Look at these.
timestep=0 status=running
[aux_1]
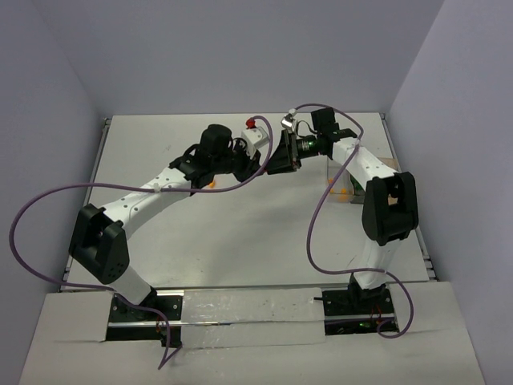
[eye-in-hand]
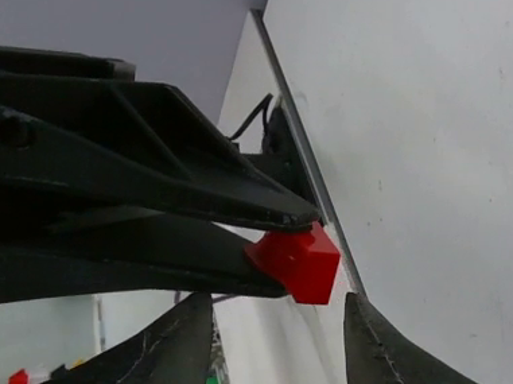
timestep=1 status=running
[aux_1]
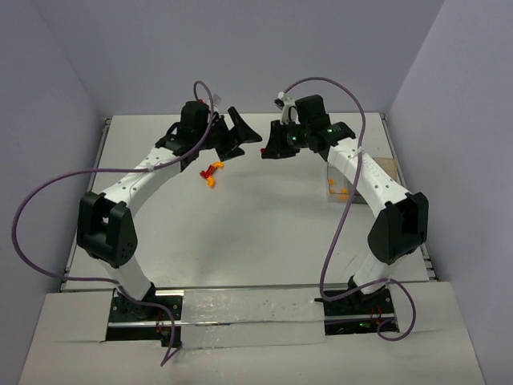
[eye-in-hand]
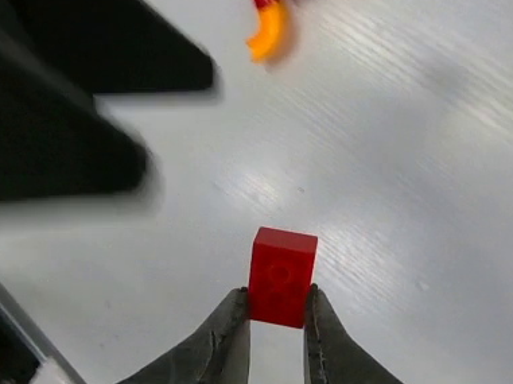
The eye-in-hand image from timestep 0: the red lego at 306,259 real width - 2.2 cm.
